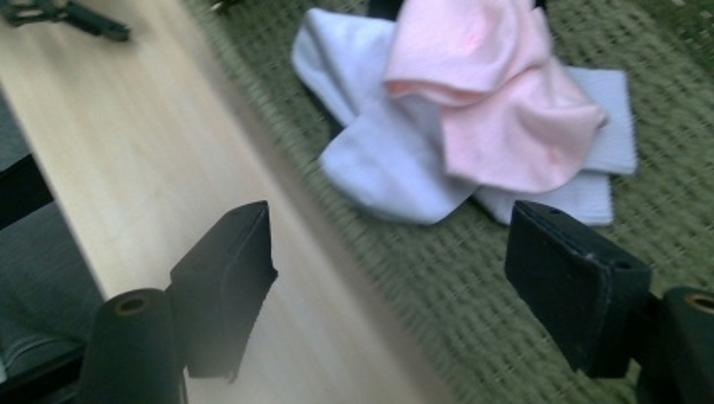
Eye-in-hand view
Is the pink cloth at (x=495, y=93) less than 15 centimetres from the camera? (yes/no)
No
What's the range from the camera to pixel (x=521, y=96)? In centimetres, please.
Depth: 18.9 centimetres.
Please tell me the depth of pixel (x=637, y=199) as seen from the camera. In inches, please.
The depth is 8.9 inches.
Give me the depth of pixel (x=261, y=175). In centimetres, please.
Close to 25.9 centimetres.
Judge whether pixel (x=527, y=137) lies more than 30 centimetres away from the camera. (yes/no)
No
